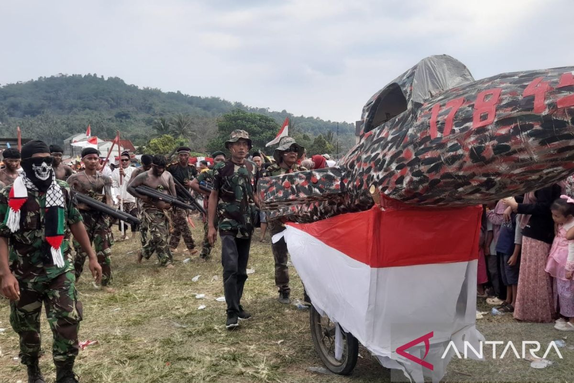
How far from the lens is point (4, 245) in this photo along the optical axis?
10.3ft

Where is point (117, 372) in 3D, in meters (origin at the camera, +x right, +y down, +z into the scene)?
(-1.44, 1.54, 3.57)

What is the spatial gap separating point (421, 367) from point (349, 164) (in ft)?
4.74

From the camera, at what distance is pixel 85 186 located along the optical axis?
6570mm

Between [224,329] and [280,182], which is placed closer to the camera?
[280,182]

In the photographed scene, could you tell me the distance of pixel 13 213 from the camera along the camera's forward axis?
10.3 ft

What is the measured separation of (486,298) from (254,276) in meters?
3.36

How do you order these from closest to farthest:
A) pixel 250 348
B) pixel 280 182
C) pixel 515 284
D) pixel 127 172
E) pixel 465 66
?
pixel 465 66 → pixel 280 182 → pixel 250 348 → pixel 515 284 → pixel 127 172

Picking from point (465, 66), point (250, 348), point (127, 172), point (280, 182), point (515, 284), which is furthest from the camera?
point (127, 172)

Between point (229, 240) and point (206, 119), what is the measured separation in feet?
256

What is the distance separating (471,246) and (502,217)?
8.76 ft

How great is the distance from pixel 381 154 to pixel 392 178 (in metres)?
0.19

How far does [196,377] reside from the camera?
3.43 m

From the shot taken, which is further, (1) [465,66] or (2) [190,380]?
(2) [190,380]

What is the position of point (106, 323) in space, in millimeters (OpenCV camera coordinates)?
(-2089, 1534, 4855)

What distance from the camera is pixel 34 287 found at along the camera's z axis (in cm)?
323

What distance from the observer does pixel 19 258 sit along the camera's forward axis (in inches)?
127

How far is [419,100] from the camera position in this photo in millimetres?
2426

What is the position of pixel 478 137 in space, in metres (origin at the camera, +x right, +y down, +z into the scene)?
(0.87, -0.25, 1.91)

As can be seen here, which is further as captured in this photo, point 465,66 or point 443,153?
point 465,66

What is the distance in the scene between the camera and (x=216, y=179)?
15.6 feet

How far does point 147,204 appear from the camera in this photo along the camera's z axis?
7.61m

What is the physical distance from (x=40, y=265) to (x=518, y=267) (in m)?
5.01
